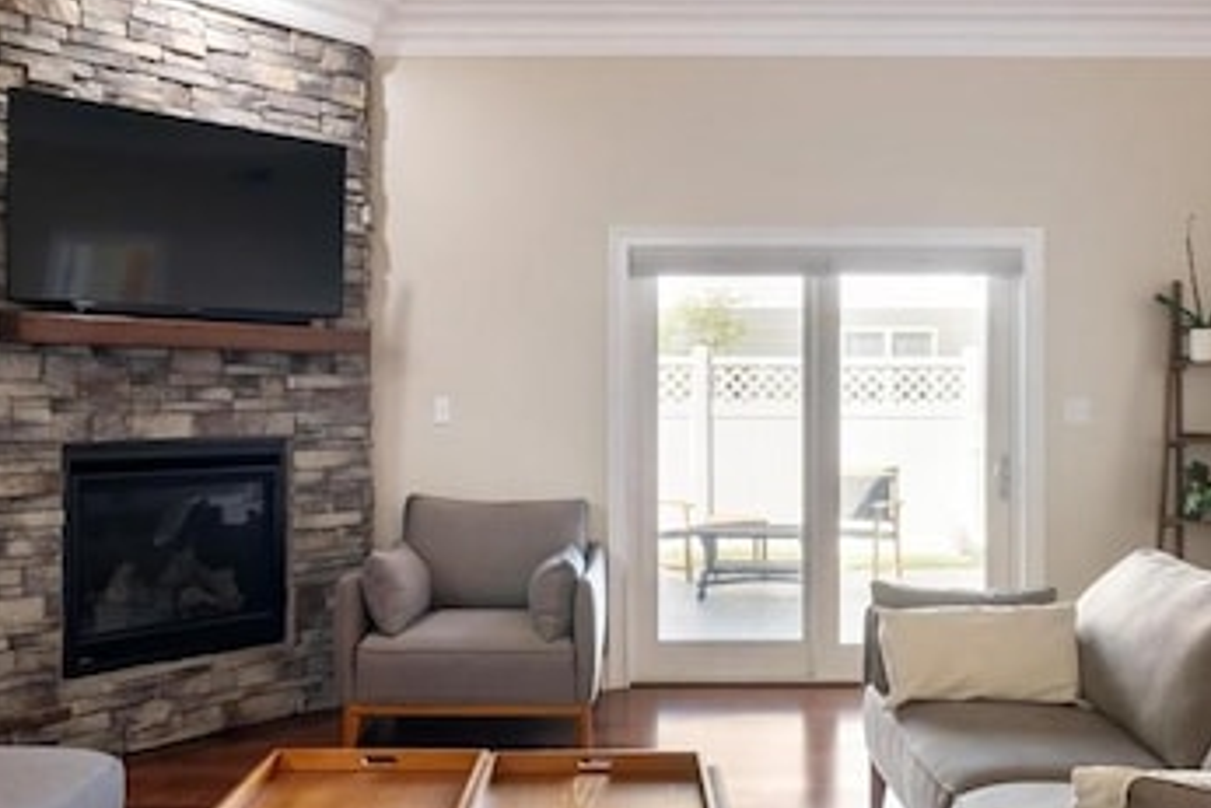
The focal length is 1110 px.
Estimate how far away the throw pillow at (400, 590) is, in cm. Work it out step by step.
Endpoints: (396, 544), (395, 635)
Actual size ~ 31.8 cm
Size in pixels = sqrt((396 - 395)**2 + (635 - 544)**2) = 91 px
Distance = focal length * actual size / size in pixels = 1110 * 31.8 / 91 = 387.9 cm
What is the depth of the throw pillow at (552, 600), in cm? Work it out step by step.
Endpoints: (569, 546), (548, 642)
Actual size ~ 33.6 cm
Size in pixels = sqrt((569 - 548)**2 + (642 - 546)**2) = 98 px
Distance = focal length * actual size / size in pixels = 1110 * 33.6 / 98 = 380.6 cm
